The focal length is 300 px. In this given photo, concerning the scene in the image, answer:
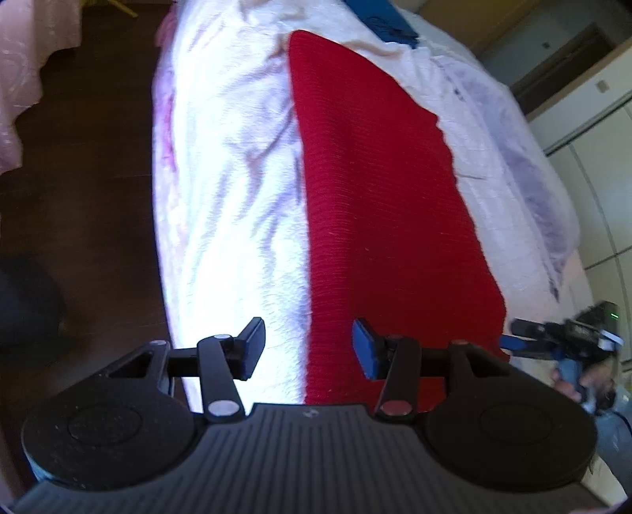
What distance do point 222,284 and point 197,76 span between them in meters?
0.241

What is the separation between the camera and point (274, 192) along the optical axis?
0.235m

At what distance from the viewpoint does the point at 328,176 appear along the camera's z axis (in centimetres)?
22.1

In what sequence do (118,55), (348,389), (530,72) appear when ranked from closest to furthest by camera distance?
1. (348,389)
2. (118,55)
3. (530,72)

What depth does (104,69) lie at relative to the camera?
2.410ft

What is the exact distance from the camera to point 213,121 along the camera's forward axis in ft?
0.801

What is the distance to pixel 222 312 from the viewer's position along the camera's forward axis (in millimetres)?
209

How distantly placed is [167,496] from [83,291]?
73.5 cm

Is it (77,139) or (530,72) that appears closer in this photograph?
(77,139)

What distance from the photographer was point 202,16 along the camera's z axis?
301 millimetres

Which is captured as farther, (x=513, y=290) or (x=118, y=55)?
(x=118, y=55)

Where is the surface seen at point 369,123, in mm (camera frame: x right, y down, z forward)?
(62, -137, 274)

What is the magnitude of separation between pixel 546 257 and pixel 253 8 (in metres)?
0.820

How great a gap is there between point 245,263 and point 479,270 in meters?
0.262

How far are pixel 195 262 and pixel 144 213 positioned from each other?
0.593 metres

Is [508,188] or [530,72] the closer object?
[508,188]

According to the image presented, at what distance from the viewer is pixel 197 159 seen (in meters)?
0.245

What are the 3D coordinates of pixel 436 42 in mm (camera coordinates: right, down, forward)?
(431, -724, 733)

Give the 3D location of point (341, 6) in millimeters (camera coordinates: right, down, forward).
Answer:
(75, -563, 481)

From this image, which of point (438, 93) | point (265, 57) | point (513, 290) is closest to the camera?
point (265, 57)

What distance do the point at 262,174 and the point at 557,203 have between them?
78.9 centimetres

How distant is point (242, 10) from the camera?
0.297 meters

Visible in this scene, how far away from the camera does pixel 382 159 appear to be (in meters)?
0.264
